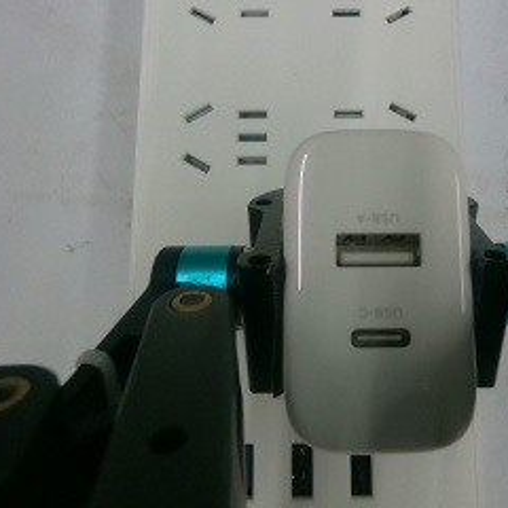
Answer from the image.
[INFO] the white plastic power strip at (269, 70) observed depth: 123mm
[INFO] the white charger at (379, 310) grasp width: 34mm
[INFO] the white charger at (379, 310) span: 59mm
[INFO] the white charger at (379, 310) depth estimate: 83mm
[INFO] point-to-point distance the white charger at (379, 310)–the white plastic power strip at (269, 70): 75mm
